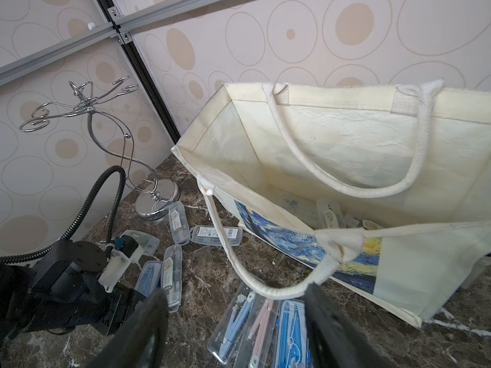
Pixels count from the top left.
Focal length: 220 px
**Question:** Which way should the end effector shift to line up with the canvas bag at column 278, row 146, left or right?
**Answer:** right

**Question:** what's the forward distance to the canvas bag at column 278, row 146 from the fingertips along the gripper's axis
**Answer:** 12.9 in

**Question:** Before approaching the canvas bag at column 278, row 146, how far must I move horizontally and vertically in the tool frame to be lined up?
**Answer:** right 3.1 in, down 2.0 in

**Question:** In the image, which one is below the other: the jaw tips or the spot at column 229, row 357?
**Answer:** the spot at column 229, row 357

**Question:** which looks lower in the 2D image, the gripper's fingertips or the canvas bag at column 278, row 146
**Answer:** the gripper's fingertips

